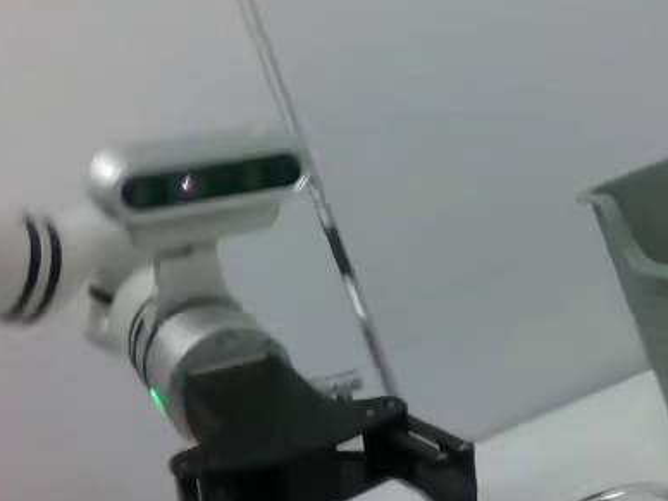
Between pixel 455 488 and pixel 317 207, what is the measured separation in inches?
17.70

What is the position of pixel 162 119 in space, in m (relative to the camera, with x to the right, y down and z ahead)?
(-0.140, -0.108, 0.869)

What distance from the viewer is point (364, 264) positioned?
0.90m

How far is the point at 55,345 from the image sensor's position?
2.880 ft

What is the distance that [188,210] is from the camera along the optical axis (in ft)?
1.73

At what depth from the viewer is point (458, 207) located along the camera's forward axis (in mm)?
901

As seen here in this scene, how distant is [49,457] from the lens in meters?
0.89

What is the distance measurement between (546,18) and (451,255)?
0.22 m

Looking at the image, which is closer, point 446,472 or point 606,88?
point 446,472

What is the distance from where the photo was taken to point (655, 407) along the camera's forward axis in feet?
2.71

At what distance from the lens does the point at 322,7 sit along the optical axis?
0.88 meters

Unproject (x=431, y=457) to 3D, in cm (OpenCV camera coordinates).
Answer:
(4.5, 9.5, 47.8)

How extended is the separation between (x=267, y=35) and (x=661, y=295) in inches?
18.03

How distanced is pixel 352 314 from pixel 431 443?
16.42 inches

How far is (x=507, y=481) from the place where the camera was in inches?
31.39

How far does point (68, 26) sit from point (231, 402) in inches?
18.34

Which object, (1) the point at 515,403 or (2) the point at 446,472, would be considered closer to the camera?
(2) the point at 446,472

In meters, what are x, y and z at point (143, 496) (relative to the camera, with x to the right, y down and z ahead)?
(-0.158, 0.206, 0.897)

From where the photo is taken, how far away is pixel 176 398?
0.52 meters

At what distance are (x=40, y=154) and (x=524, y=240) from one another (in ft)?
1.35

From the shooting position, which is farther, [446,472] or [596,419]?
[596,419]
